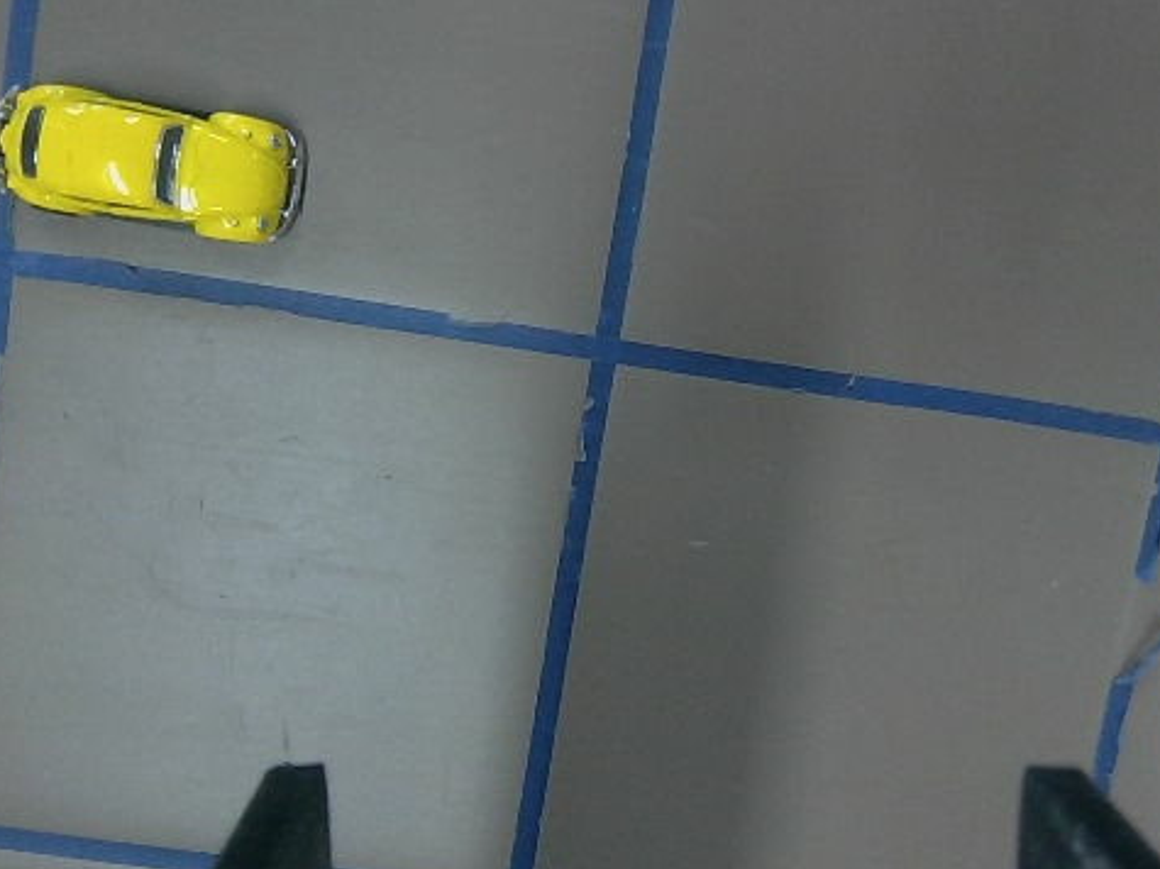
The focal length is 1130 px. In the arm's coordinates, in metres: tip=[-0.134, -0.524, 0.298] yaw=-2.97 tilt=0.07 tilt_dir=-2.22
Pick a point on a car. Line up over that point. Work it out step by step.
Car: pixel (79, 152)
Where the gripper would land: (575, 479)
Offset right in the image: about -0.180 m
Offset up in the image: about 0.130 m
Image right, in the arm's axes = (cos(yaw), sin(yaw)) = (cos(-2.97), sin(-2.97)) = (-0.985, -0.171)
Image up, in the arm's axes = (-sin(yaw), cos(yaw)) = (0.171, -0.985)
Move = offset right * image right + offset up * image up = -0.180 * (-0.985, -0.171) + 0.130 * (0.171, -0.985) = (0.200, -0.097) m
New position = tip + move = (-0.134, -0.524) + (0.200, -0.097) = (0.066, -0.621) m
Length of the move = sqrt(0.200^2 + (-0.097)^2) = 0.222 m
Lined up already (within 0.02 m)? 0.222 >= 0.02, so no
